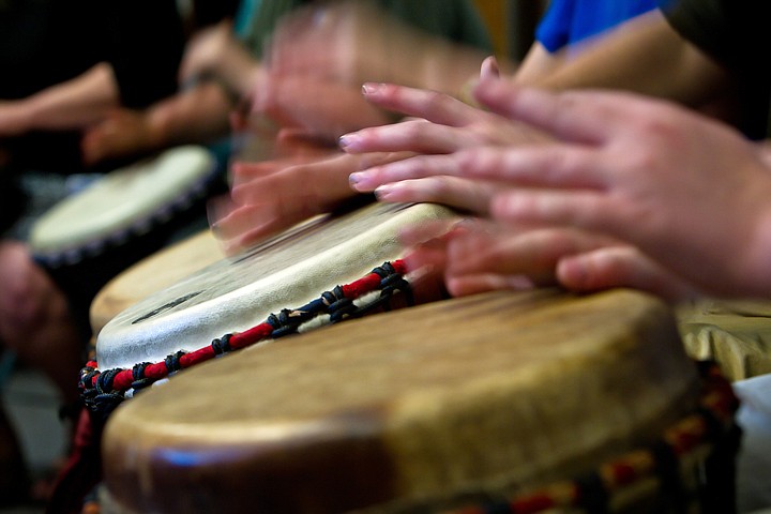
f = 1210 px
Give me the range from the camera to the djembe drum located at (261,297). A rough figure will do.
~3 feet
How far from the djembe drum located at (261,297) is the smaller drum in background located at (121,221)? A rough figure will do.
~3 feet
